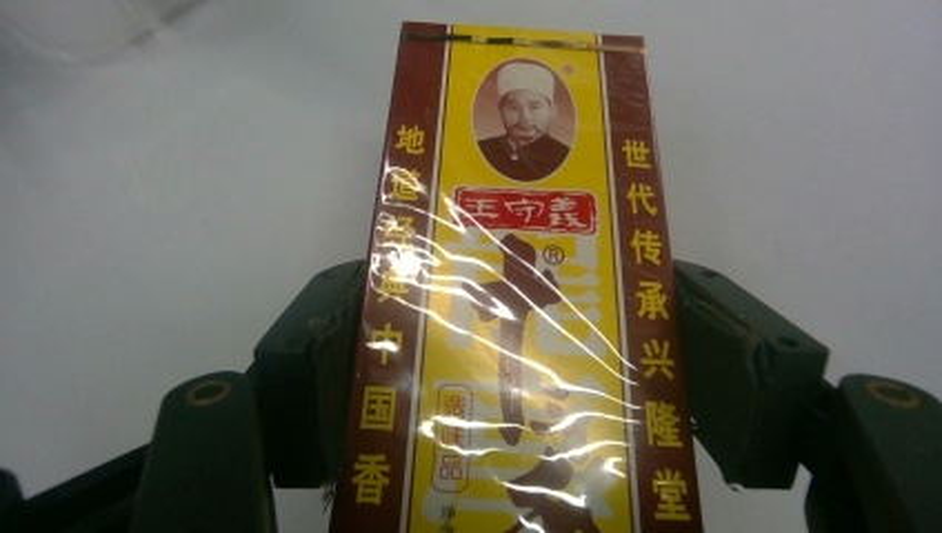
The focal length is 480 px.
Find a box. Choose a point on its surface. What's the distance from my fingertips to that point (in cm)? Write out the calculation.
Where the fingertips would meet: at (508, 294), depth ~ 11.2 cm
Box: at (518, 429), depth ~ 7.7 cm
Ahead = object depth - fingertip depth = 7.7 - 11.2 = -3.5 cm
Right of the fingertips ~ -0.1 cm
Down from the fingertips ~ 2.0 cm
Straight-line distance = sqrt(ahead**2 + right**2 + down**2) = sqrt((-3.5)**2 + (-0.1)**2 + 2.0**2) = 4.0 cm
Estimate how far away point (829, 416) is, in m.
0.064
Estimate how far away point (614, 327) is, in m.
0.084
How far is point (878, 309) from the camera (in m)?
0.132
